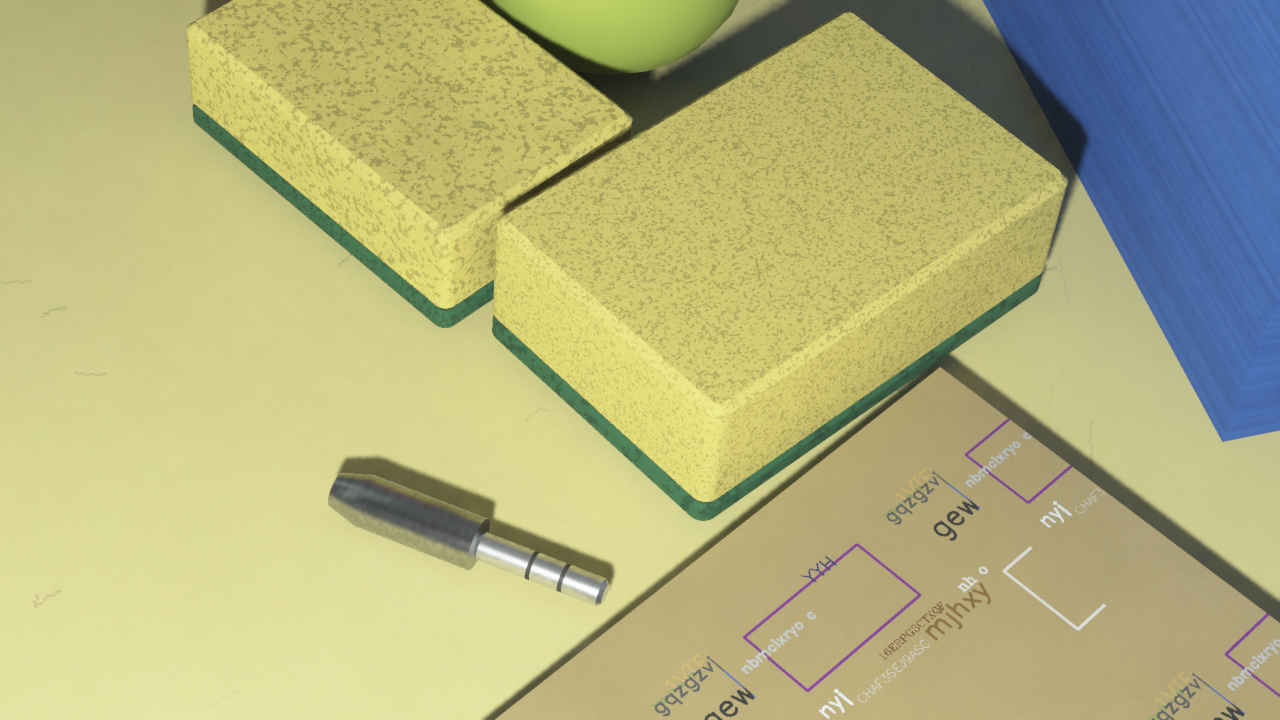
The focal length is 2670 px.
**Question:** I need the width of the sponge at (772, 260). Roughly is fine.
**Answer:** Something like 82 millimeters.

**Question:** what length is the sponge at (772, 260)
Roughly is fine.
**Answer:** 120 millimeters end to end.

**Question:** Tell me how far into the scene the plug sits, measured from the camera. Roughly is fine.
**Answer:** It's roughly 573 millimeters from the lens.

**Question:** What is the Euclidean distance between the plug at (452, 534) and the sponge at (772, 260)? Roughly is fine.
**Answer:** Somewhere around 94 millimeters.

